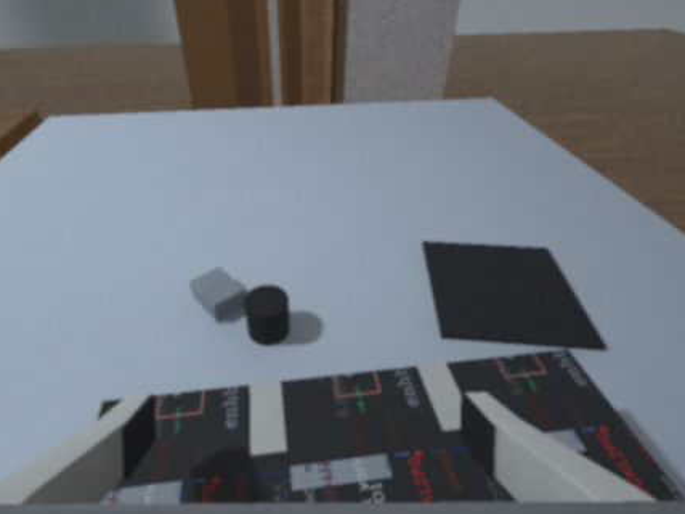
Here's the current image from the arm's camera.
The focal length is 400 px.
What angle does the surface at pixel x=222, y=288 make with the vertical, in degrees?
89°

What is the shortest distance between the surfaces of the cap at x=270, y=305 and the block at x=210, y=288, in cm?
1.4 centimetres

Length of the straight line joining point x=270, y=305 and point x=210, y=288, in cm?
5.6 centimetres

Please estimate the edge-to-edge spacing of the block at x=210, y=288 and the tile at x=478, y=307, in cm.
14.0 centimetres

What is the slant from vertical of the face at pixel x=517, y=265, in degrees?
90°

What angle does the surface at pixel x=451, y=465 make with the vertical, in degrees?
90°

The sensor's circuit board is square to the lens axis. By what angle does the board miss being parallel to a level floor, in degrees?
51°

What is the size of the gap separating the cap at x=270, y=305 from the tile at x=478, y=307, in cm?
10.5 centimetres

